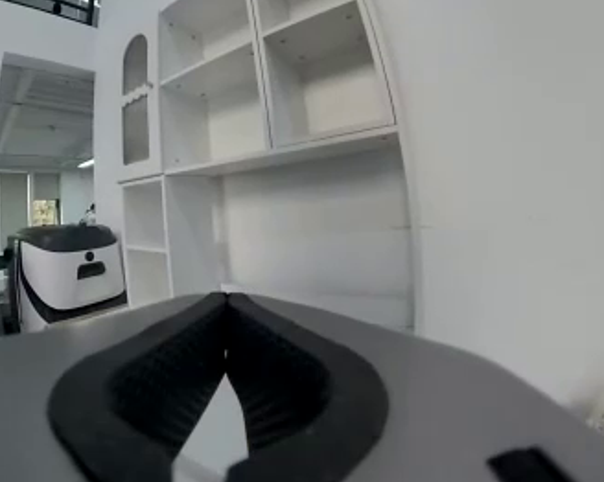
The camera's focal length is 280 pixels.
Distance from the spot at pixel (113,300) to the spot at pixel (34,295)?
Options: 256 mm | 421 mm
421 mm
Distance from the spot at pixel (347,170) to the spot at pixel (54,194)?
Options: 7314 mm | 4389 mm | 12190 mm
7314 mm
Distance from the spot at pixel (358,80) to the spot at pixel (181,249)?
Options: 778 mm | 428 mm
778 mm
How much more remote from the camera is the spot at pixel (181,249) than the spot at pixel (404,48)?
Options: 199 mm | 123 mm
199 mm
